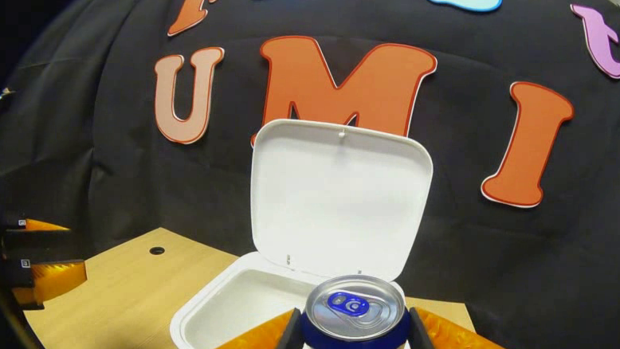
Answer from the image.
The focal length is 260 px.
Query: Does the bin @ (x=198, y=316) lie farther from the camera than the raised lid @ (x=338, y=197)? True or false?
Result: False
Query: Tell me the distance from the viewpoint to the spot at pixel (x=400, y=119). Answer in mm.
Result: 441 mm
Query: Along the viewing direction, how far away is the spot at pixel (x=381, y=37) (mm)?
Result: 402 mm
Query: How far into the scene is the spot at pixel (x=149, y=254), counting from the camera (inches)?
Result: 26.1 in
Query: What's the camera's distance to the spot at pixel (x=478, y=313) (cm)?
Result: 51.6 cm
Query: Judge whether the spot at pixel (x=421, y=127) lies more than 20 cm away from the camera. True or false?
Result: True
